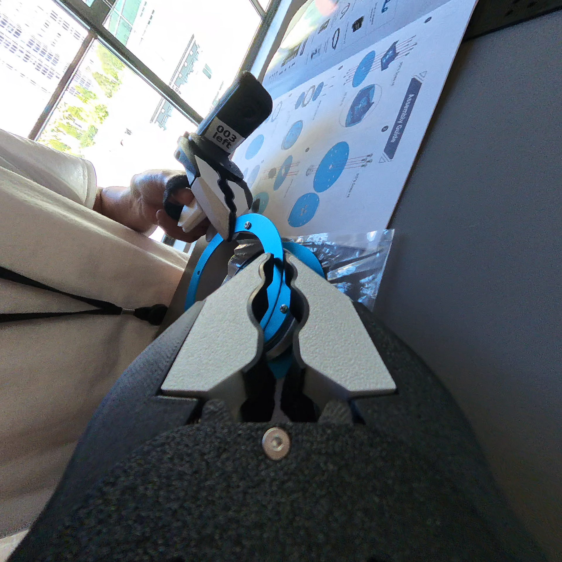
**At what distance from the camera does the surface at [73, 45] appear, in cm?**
~134.6 cm

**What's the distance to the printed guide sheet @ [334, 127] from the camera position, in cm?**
~22.7 cm

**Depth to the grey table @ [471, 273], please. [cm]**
~11.6 cm

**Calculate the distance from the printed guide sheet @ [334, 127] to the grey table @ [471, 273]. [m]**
~0.187 m

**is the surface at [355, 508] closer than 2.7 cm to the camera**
no

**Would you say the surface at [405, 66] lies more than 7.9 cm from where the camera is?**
yes

